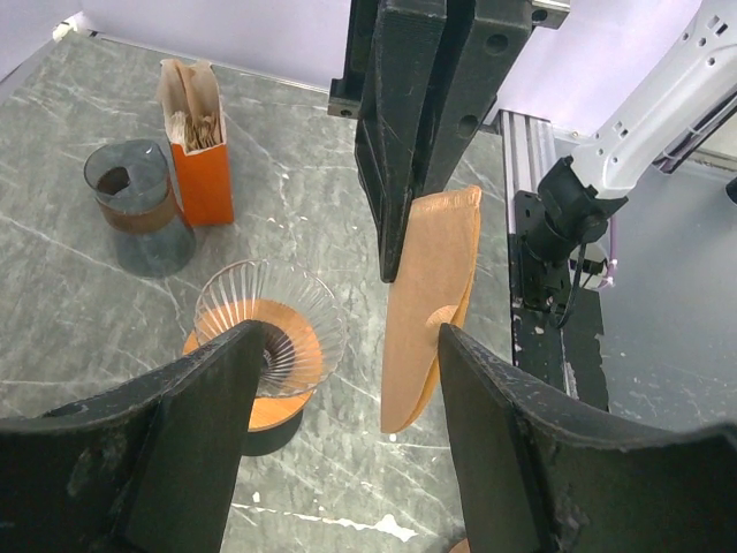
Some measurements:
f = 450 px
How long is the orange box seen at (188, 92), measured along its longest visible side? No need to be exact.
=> It measures roughly 0.18 metres.
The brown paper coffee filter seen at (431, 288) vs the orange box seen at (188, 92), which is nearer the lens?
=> The brown paper coffee filter is nearer.
